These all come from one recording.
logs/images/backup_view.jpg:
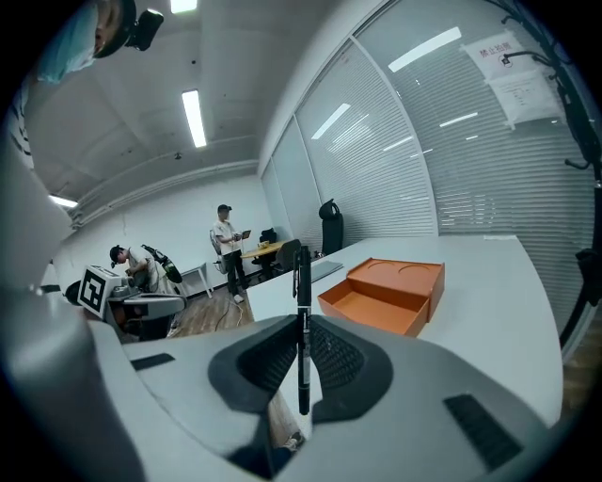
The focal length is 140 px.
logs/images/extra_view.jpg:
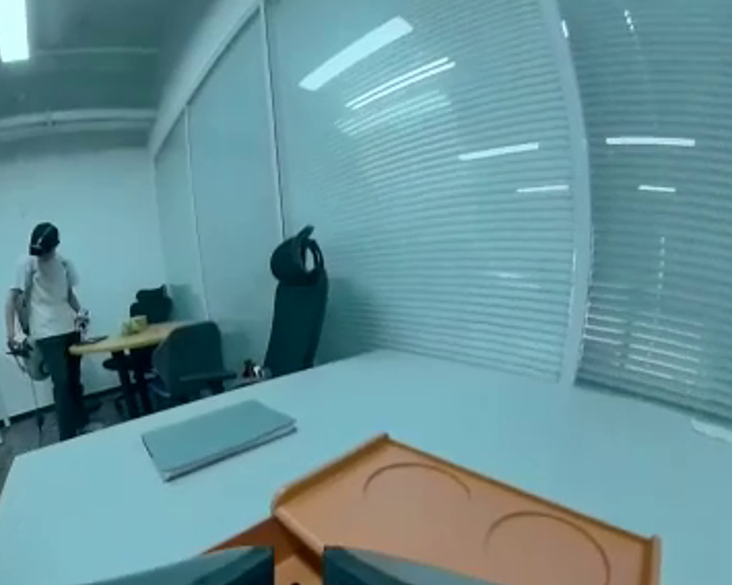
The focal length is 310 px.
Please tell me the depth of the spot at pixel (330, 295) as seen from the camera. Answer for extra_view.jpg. 1.22 m
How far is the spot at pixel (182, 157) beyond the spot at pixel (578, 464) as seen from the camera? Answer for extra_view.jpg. 1.84 m
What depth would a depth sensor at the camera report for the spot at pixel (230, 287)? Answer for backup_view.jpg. 2.46 m
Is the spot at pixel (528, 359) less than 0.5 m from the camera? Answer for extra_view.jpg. no
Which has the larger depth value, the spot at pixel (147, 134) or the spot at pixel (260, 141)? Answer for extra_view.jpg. the spot at pixel (147, 134)
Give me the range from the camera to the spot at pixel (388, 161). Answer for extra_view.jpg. 1.00 m
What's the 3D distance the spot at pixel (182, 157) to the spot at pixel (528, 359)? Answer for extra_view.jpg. 2.60 m
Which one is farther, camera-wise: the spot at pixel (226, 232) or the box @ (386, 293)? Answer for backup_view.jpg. the spot at pixel (226, 232)
